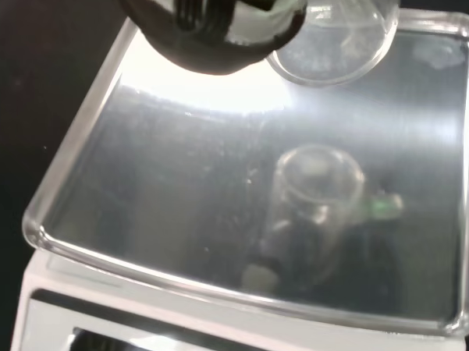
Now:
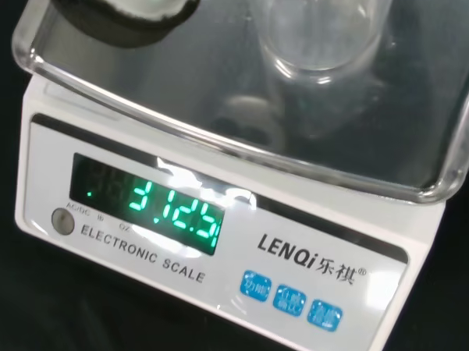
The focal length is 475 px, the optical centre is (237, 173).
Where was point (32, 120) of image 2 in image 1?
[31, 296]
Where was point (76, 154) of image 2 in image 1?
[75, 329]
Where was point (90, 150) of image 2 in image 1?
[91, 322]
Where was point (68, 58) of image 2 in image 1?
[75, 229]
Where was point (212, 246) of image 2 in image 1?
out of view
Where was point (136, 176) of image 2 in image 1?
[138, 347]
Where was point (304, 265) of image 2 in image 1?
out of view
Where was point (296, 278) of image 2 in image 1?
out of view
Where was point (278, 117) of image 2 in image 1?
[288, 265]
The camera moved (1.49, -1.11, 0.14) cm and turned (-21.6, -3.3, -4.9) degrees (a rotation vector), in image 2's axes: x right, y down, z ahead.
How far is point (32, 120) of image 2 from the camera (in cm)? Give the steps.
Match in image 1: (31, 296)
Lens distortion: small
With the camera's turn undone = (31, 296) rotated by (21.6, 3.3, 4.9) degrees = (65, 97)
Shift in x = 65 − 32 = 33 px
Pixels from centre = 65 − 237 = -172 px
Depth = (focal length × move right − pixels from centre × move ahead) / shift = (475 × 1.49 − (-172) × 0.14) / 33 = (707.75 − (-24.08)) / 33 = 731.83 / 33 = 22.2 cm
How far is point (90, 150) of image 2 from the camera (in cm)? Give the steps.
Match in image 1: (91, 322)
Lens distortion: small
With the camera's turn undone = (91, 322) rotated by (21.6, 3.3, 4.9) degrees = (122, 127)
Shift in x = 122 − 90 = 32 px
Pixels from centre = 122 − 237 = -115 px
Depth = (focal length × move right − pixels from centre × move ahead) / shift = (475 × 1.49 − (-115) × 0.14) / 32 = (707.75 − (-16.1)) / 32 = 723.85 / 32 = 22.6 cm
